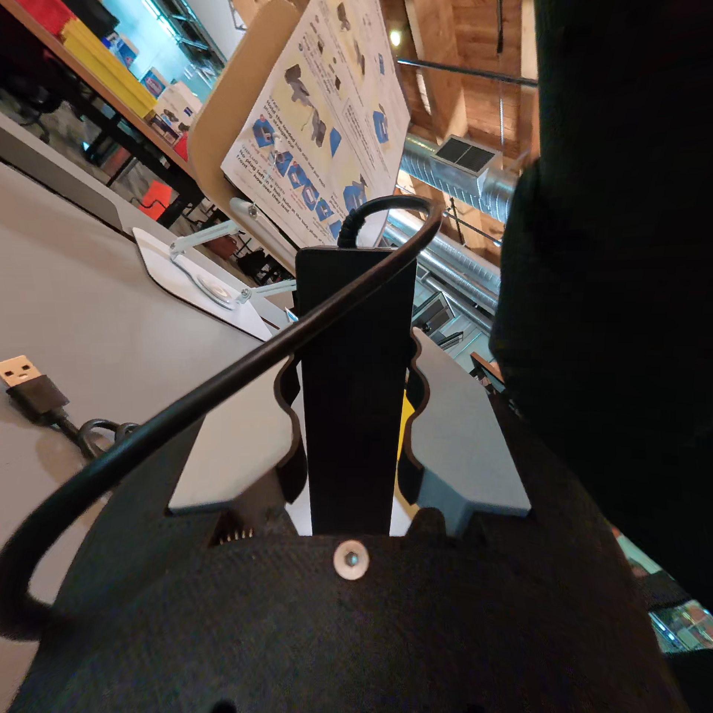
What's the camera's distance to the white base plate @ (185, 266)?
Answer: 449 millimetres
Depth estimate for the black USB plug @ (29, 382), please.
Answer: 144 millimetres
please estimate depth for the pale grey tabletop @ (96, 308)
Answer: 238 millimetres
Find the distance between the white base plate @ (185, 266) and the pale grey tabletop @ (96, 308).
Answer: 238 millimetres
depth from camera for the surface at (44, 156)
Answer: 383 millimetres
Tell me if the surface at (550, 375) is farther away than the surface at (325, 233).
Answer: Nope
